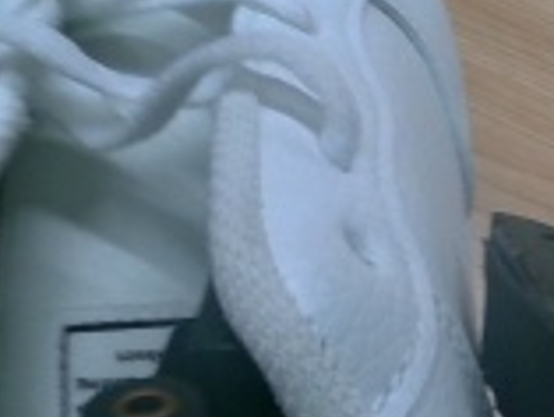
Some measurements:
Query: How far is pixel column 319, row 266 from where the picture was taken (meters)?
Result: About 0.076 m from the camera.
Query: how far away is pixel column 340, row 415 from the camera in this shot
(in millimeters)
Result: The depth is 70 mm.
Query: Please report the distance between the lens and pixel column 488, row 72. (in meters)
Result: About 0.205 m from the camera.
